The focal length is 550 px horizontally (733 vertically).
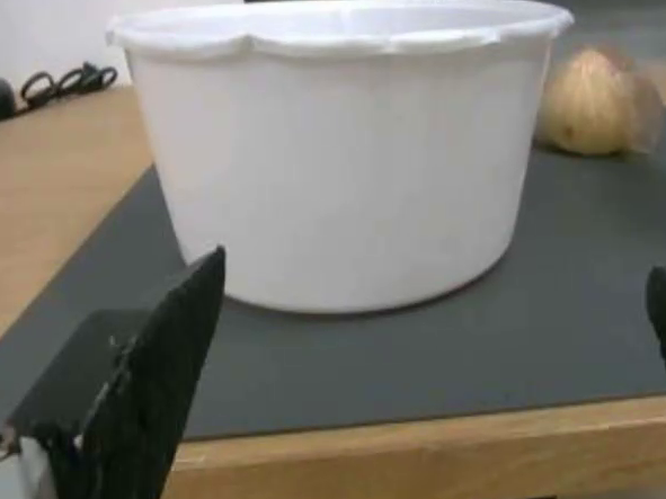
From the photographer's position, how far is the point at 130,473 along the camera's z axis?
91 mm

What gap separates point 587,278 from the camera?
254 millimetres

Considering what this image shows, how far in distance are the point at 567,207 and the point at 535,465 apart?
173mm

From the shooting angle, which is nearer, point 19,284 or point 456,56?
point 456,56

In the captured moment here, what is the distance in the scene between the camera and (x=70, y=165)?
0.474 metres

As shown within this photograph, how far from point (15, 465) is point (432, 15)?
0.335 metres

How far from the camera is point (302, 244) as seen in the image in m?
0.226

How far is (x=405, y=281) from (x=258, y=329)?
0.214ft

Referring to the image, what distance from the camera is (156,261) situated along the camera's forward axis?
11.76 inches

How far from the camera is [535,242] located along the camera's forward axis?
0.289 meters

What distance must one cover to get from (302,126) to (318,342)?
68 mm

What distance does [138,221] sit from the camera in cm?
34.9

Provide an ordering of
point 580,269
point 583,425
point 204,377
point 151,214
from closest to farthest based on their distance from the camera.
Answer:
1. point 583,425
2. point 204,377
3. point 580,269
4. point 151,214

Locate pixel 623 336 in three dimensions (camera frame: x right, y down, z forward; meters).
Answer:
(0.120, 0.027, 0.215)

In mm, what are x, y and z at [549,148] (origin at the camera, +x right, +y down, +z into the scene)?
(173, -61, 426)

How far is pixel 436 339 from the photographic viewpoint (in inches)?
8.86

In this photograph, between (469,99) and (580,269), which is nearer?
(469,99)

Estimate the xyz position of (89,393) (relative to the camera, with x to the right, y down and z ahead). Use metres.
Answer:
(-0.036, 0.016, 0.086)

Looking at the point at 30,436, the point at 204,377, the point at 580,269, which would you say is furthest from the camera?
the point at 580,269

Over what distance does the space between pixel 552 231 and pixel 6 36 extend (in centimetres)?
76.2

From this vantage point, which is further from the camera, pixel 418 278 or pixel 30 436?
pixel 418 278

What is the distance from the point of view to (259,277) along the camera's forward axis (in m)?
0.240
